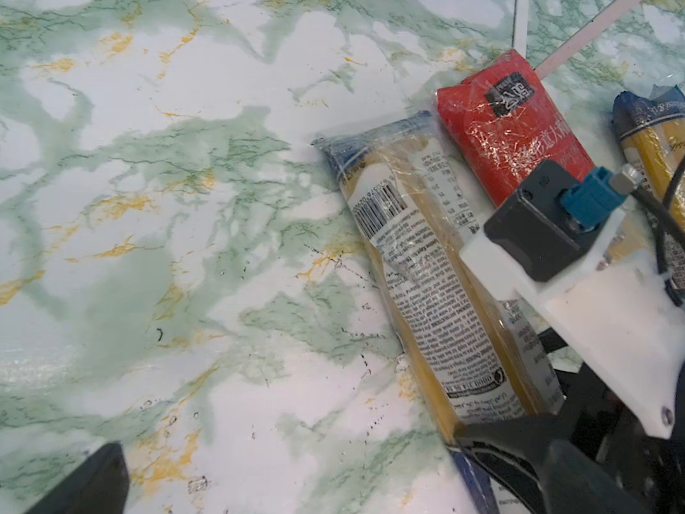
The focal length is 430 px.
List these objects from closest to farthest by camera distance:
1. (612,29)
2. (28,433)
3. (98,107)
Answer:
(28,433) < (98,107) < (612,29)

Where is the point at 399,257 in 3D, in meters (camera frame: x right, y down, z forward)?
(0.032, -0.001, 0.238)

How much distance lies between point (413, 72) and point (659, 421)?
237 mm

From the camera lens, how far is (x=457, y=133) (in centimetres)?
28.6

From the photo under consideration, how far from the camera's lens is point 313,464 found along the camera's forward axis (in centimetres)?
22.9

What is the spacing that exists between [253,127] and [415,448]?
19.7 centimetres

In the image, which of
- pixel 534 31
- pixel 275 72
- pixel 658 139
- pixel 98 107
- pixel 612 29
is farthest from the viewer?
pixel 612 29

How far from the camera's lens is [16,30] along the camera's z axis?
218 millimetres

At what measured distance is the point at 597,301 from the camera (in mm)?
167

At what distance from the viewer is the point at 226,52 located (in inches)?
10.07

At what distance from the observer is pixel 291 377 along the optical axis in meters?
0.23

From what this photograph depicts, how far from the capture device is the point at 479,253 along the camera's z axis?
172mm

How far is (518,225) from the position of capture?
0.16 meters

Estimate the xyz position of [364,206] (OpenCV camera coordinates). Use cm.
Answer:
(1.3, -2.8, 24.3)

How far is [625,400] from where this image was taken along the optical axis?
0.16m

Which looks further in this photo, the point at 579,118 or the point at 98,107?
the point at 579,118

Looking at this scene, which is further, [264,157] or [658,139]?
[658,139]

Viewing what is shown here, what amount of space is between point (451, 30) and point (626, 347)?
0.25 meters

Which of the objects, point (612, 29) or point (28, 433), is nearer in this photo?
point (28, 433)

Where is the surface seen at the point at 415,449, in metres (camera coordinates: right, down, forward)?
(0.041, 0.099, 0.248)

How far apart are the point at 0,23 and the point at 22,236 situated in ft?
0.37

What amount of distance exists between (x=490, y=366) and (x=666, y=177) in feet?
0.73

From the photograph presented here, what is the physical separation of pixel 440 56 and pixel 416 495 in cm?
27.3
